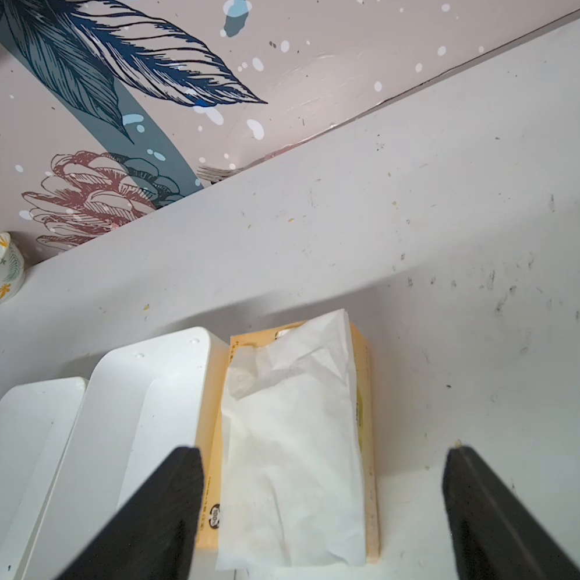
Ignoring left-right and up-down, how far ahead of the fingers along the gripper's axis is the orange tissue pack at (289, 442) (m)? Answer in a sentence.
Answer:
For the fingertips to be even with the orange tissue pack at (289, 442), the arm must advance 0.088 m.
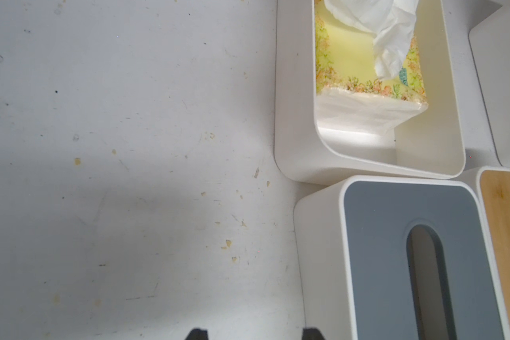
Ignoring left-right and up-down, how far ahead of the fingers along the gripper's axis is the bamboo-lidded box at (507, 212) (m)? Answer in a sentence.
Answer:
For the fingertips to be even with the bamboo-lidded box at (507, 212), the arm must advance 0.107 m.
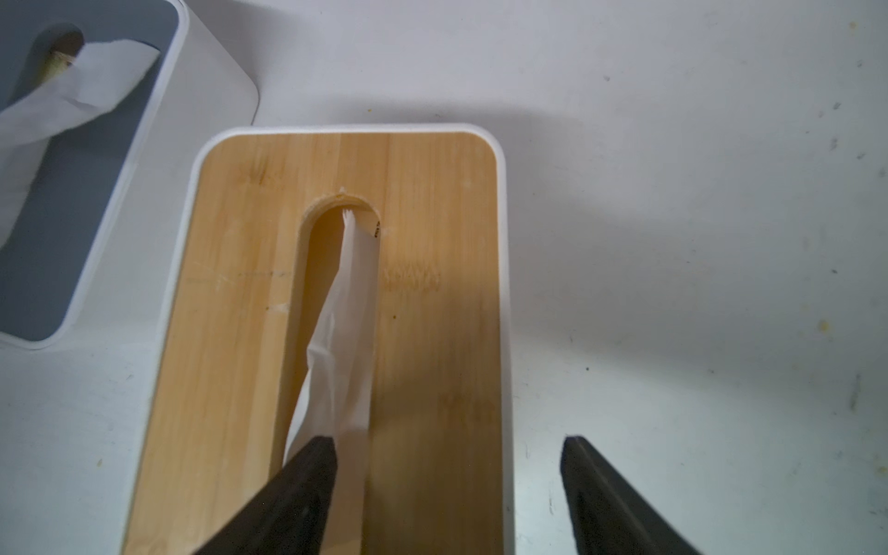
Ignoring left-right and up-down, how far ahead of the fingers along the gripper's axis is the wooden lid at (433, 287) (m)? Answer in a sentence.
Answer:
For the fingertips to be even with the wooden lid at (433, 287), the arm must advance 0.029 m.
